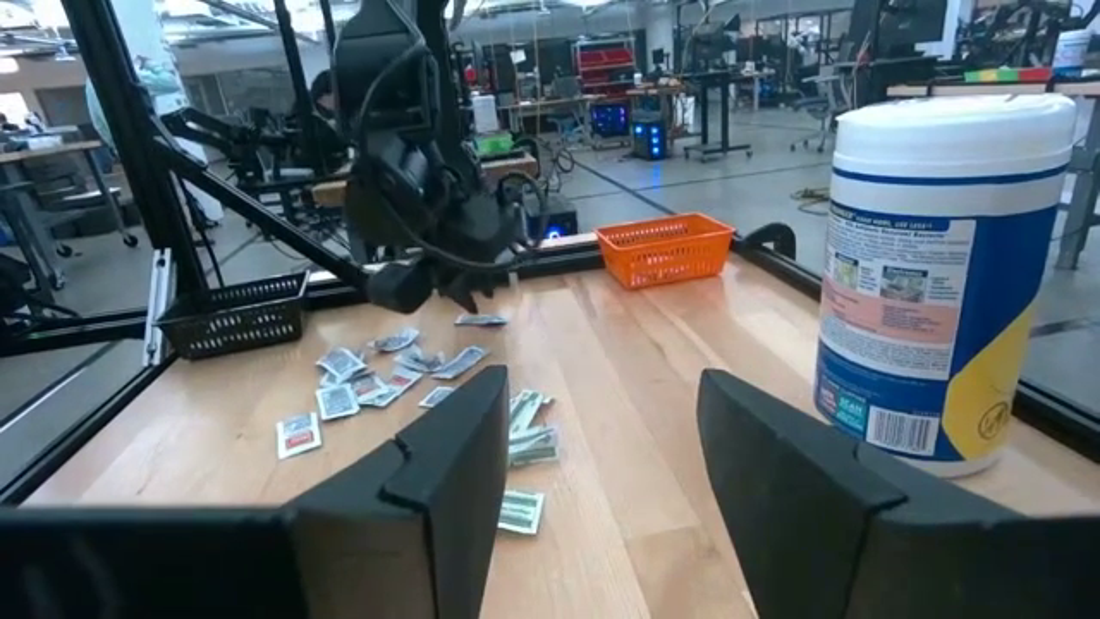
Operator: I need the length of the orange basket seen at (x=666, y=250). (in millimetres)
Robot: 160 millimetres
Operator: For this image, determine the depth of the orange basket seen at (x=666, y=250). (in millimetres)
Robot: 679 millimetres
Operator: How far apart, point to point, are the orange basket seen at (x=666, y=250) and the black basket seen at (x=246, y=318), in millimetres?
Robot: 493 millimetres
